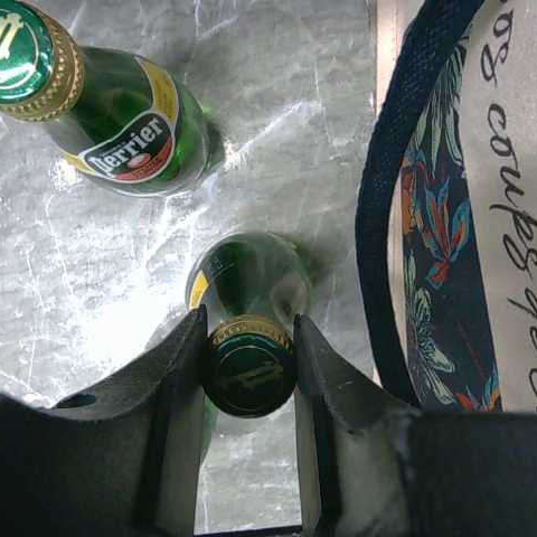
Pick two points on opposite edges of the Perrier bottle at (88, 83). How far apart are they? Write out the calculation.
Real size ≈ 3.9 cm
Edge pixels: (50, 135), (114, 50)
Size in the image = √((114 - 50)² + (135 - 50)²) = 106 px
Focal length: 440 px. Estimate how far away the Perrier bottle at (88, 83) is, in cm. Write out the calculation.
Distance from the camera = focal length · real size / size in the image = 440 · 3.9 / 106 = 16.2 cm
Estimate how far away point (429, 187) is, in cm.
18.6
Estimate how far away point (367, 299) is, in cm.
18.6
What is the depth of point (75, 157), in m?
0.17
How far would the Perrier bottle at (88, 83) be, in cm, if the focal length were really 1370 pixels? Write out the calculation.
Distance from the camera = focal length · real size / size in the image = 1370 · 3.9 / 106 = 50.4 cm
